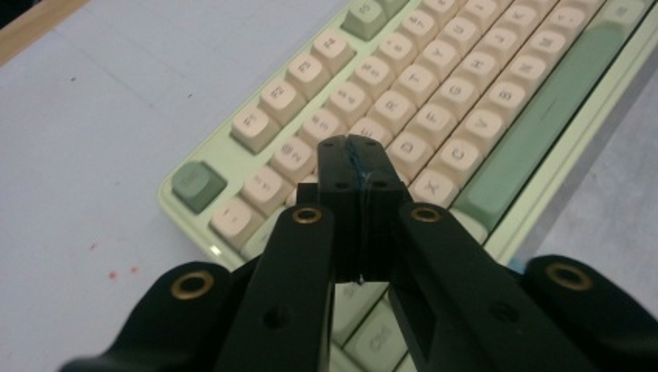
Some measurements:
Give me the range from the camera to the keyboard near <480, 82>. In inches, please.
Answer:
6.2 in.
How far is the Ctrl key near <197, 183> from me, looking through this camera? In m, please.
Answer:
0.147 m.
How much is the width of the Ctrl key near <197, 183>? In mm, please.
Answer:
20 mm.
